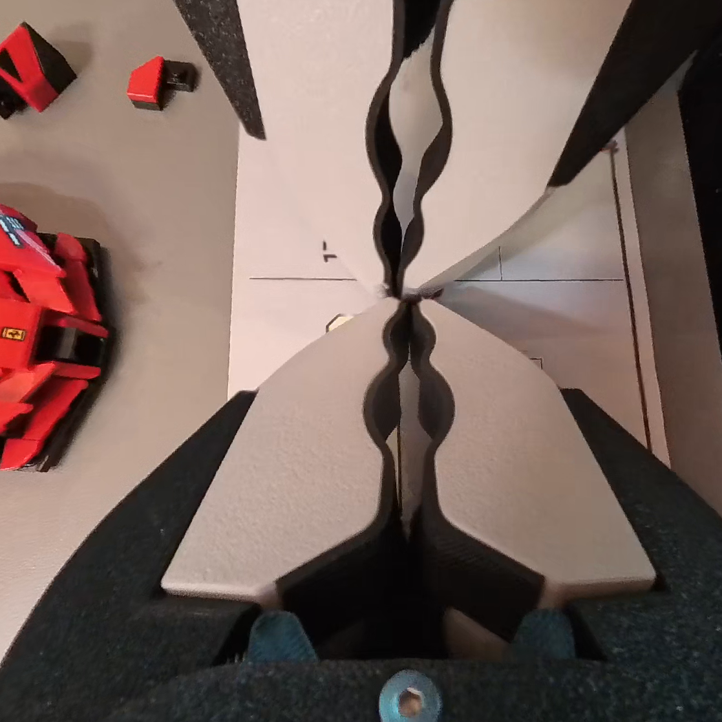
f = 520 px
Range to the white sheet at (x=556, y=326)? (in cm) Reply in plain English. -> The z-distance from the camera to the white sheet at (x=556, y=326) is 15.3 cm.
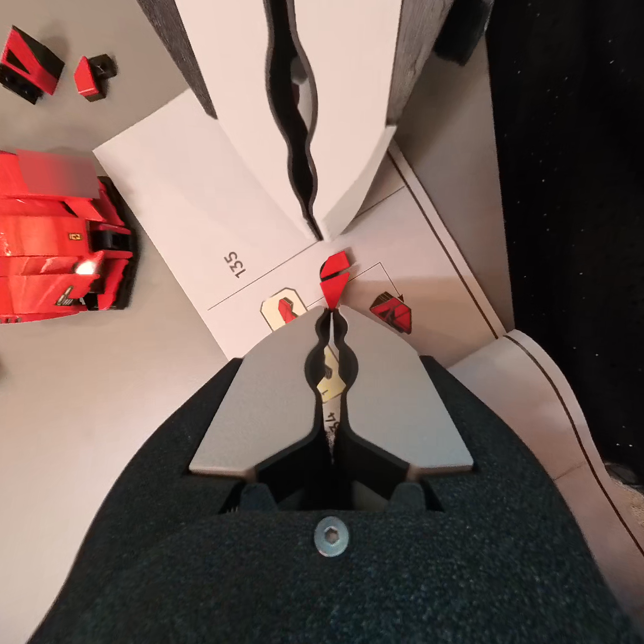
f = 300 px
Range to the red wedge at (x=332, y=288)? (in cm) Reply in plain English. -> The z-distance from the camera to the red wedge at (x=332, y=288) is 14.0 cm.
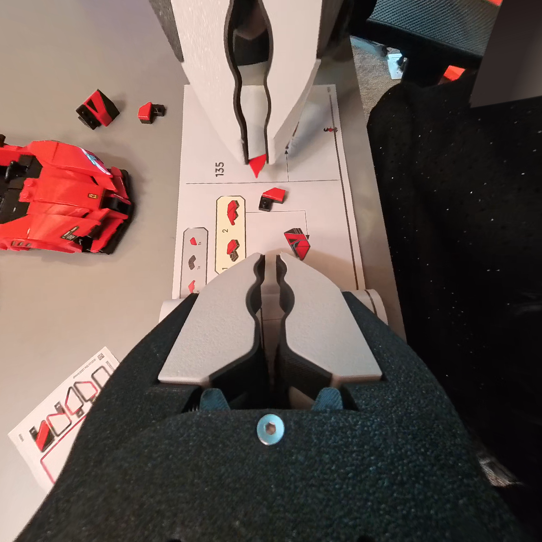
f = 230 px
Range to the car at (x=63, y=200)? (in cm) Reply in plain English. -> The z-distance from the camera to the car at (x=63, y=200) is 13.7 cm.
